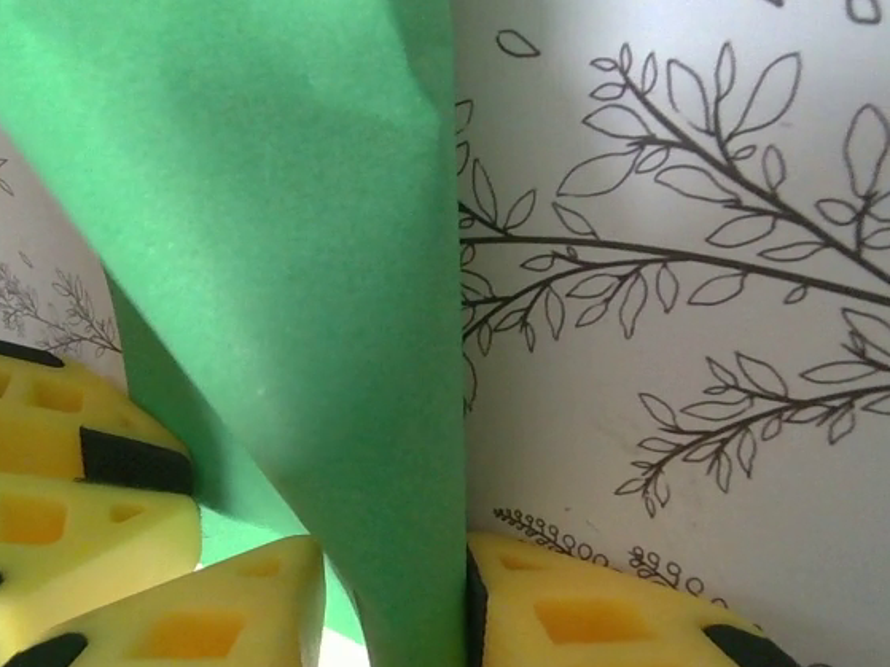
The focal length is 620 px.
left or right the bright-green square paper sheet at (230, 109): left
depth of the bright-green square paper sheet at (230, 109): 2.6 inches
TCP vertical move in camera frame for the bright-green square paper sheet at (230, 109): up
